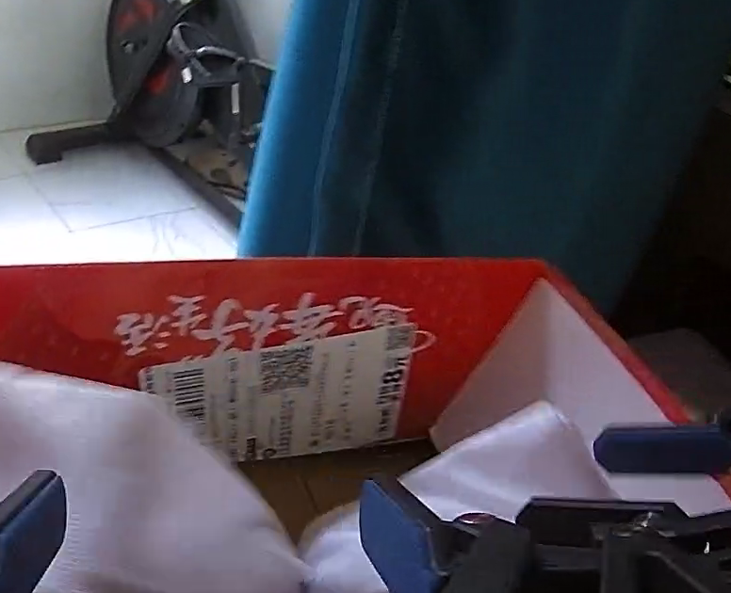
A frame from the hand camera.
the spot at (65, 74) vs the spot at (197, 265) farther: The spot at (65, 74).
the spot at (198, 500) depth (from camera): 0.21m.
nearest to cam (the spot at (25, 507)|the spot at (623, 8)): The spot at (25, 507).
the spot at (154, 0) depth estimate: 1.41m.
